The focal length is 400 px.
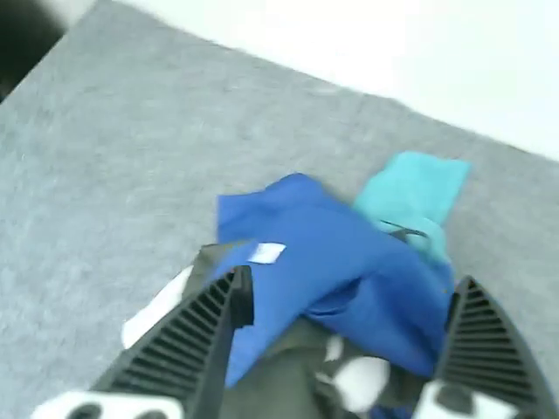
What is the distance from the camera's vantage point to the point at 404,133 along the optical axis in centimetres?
37.4

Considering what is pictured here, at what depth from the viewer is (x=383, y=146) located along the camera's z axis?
369 mm

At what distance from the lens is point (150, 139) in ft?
1.16

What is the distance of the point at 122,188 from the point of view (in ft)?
1.10

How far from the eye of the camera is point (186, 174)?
0.34 meters

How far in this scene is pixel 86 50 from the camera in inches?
14.90

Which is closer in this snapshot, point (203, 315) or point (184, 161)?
point (203, 315)

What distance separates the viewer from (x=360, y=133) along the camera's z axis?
0.37 meters

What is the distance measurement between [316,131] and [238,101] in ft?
0.26

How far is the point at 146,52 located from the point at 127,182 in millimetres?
138

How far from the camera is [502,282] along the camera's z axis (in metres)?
0.33

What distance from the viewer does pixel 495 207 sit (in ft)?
1.13

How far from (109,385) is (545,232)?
14.81 inches

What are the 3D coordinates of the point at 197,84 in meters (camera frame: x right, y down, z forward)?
(-0.070, -0.117, 0.380)

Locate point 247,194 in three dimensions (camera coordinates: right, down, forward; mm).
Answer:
(-19, -10, 332)

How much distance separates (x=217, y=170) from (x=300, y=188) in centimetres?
7.7

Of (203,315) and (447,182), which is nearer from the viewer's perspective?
(203,315)

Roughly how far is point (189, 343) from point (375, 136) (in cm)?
31.8

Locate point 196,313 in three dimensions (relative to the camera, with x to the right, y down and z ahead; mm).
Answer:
(-19, 28, 102)

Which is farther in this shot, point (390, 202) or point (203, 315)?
point (390, 202)

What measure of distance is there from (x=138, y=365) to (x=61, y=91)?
0.35 meters
